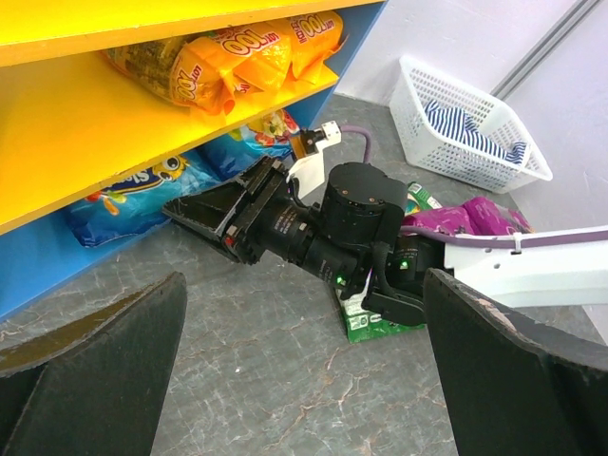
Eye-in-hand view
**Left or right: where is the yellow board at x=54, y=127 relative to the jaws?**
Left

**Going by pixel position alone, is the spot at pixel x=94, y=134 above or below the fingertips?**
Above

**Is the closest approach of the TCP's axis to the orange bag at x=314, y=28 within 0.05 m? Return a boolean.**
False

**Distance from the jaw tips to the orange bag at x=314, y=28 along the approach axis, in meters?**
0.433 m

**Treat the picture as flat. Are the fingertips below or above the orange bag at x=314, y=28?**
Below

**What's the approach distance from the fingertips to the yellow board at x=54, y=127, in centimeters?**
19.3 cm

